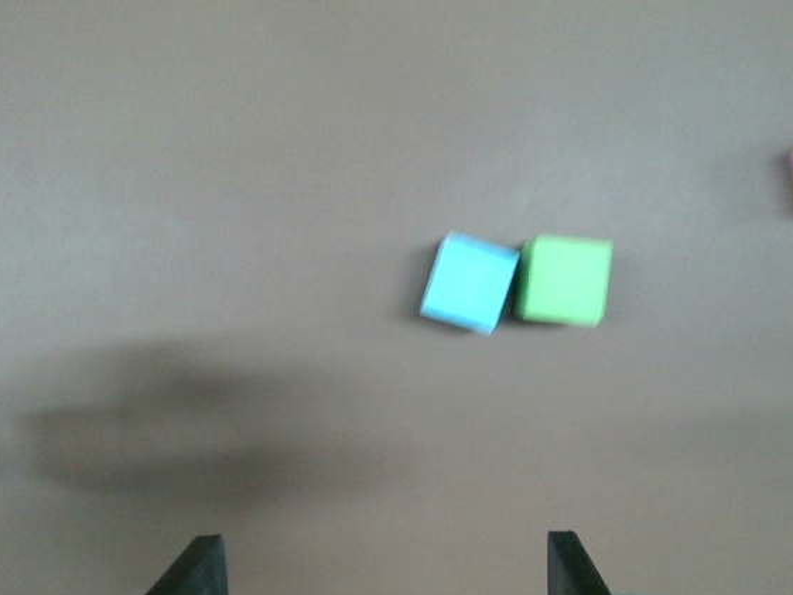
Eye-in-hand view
### Judging by the image, how wide do you think the blue block is (centimeters)?
About 6.1 centimeters.

### Judging by the image, how wide do you think the green foam cube is (centimeters)?
About 6.6 centimeters.

### What's the range from the camera to the green foam cube (centimeters)?
It's about 42.2 centimeters away.

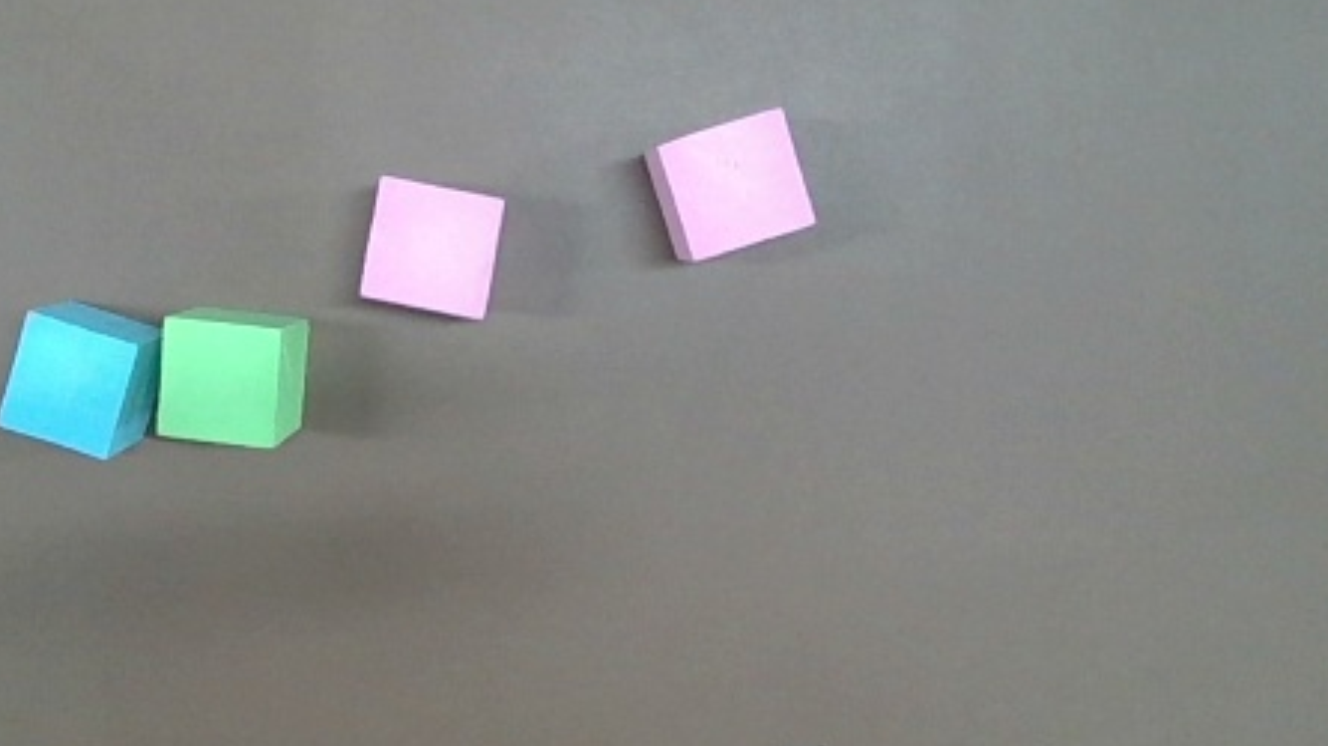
### Judging by the image, how wide do you think the light pink block seen at column 729, row 180 is (centimeters)?
About 6.7 centimeters.

### What's the range from the camera to the green foam cube (centimeters)?
It's about 56.4 centimeters away.

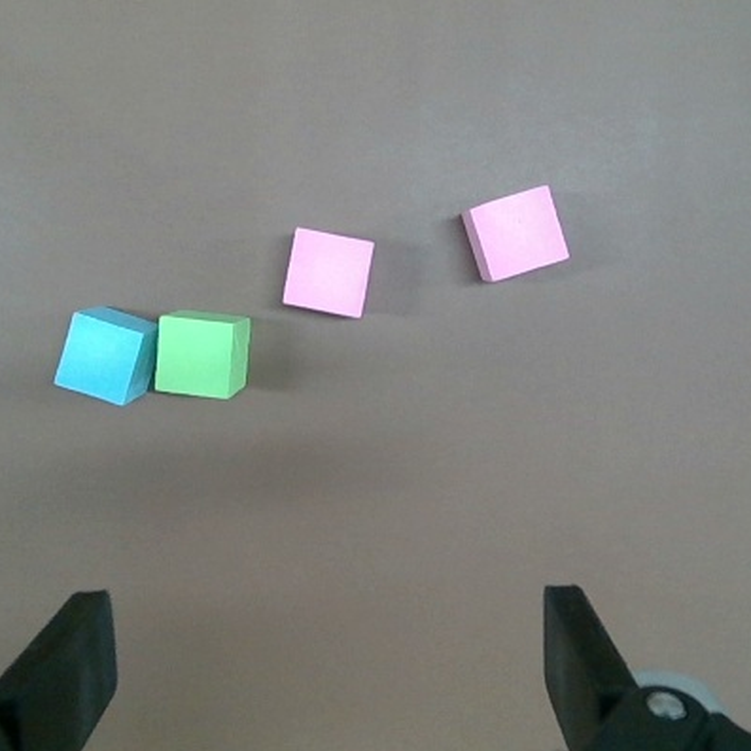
### What's the range from the camera to the blue block seen at column 106, row 362 (centimeters)?
It's about 57.5 centimeters away.

